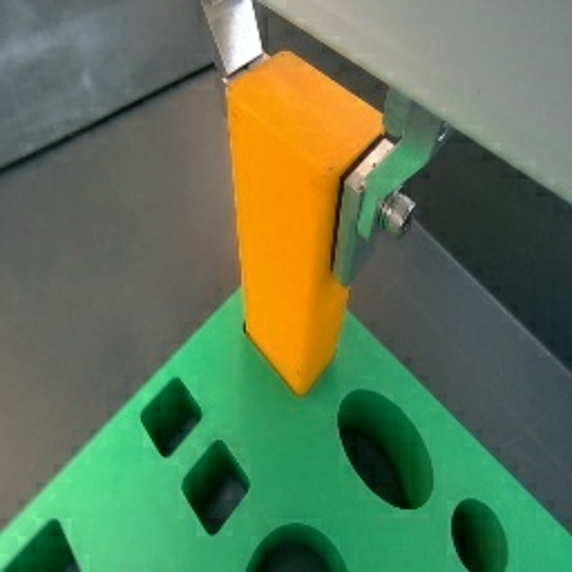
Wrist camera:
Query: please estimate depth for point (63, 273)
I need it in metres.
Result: 0.303
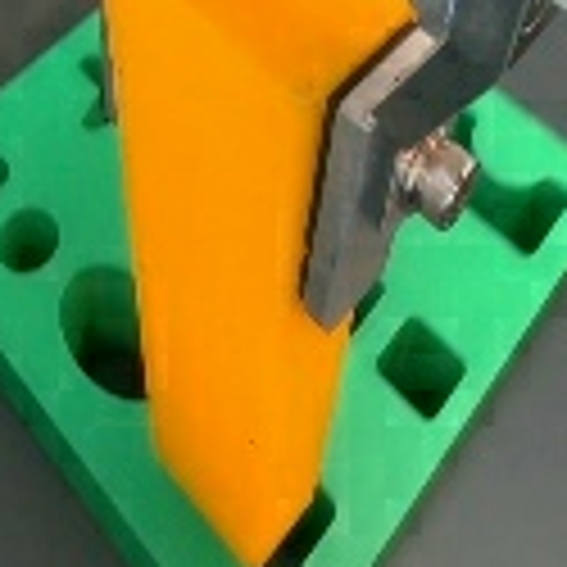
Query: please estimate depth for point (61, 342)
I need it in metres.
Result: 0.271
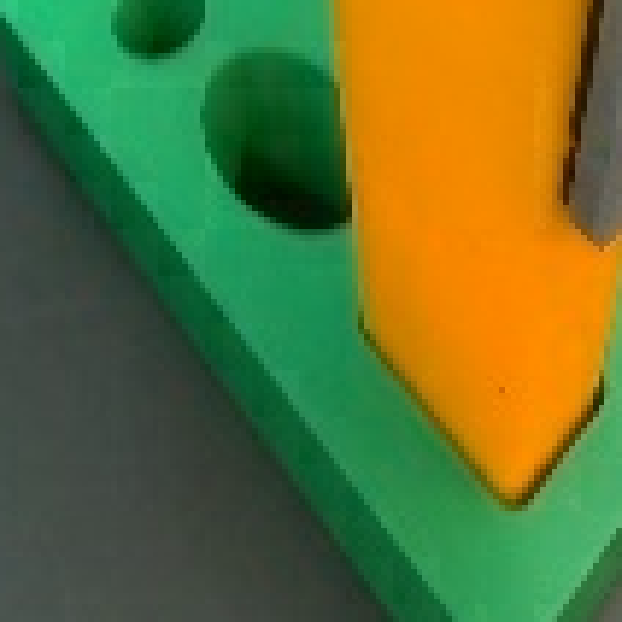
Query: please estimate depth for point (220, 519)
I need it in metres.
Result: 0.262
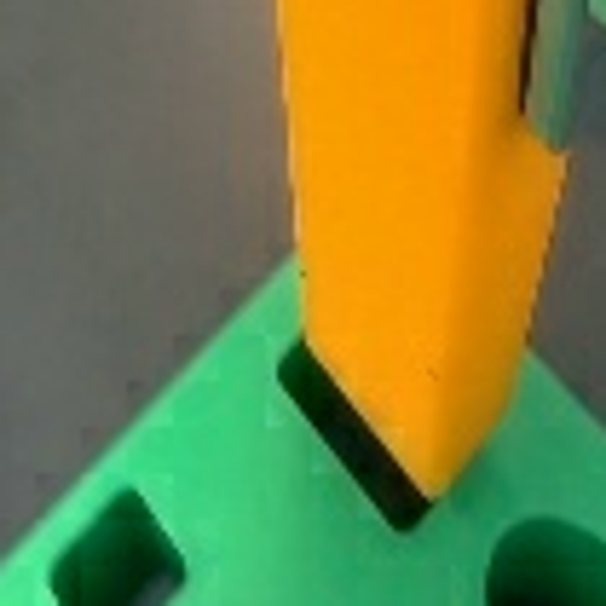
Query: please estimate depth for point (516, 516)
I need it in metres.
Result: 0.239
